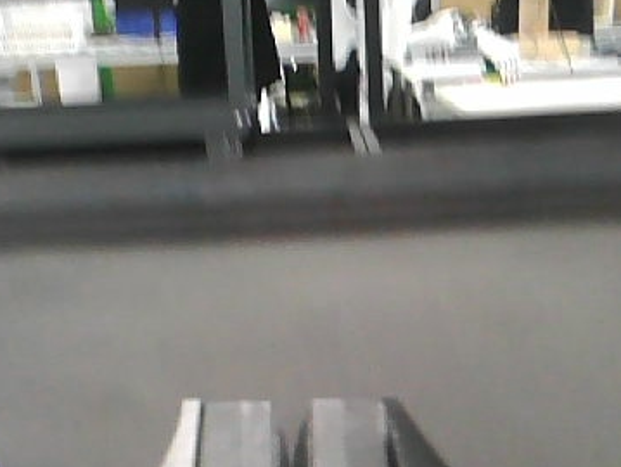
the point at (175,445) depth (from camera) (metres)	0.105
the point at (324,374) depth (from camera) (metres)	0.641
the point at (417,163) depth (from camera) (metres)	1.057
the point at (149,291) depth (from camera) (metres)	0.837
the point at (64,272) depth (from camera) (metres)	0.913
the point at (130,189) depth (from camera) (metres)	1.018
